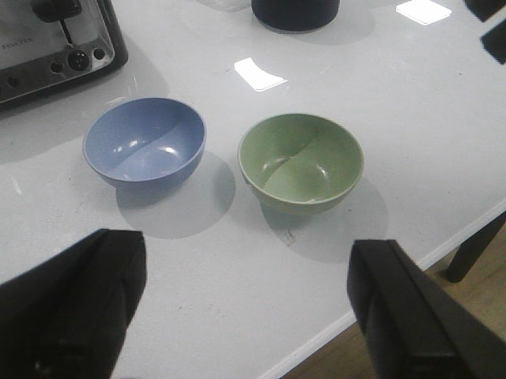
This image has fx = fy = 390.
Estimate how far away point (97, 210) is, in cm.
43.9
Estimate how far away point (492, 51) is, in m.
0.266
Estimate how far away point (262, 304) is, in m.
0.369
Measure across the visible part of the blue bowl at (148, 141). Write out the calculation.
Real size ≈ 13.2 cm
Opposite edges: (83, 144), (204, 140)
Apparent size = √((204 - 83)² + (144 - 140)²) = 121 px
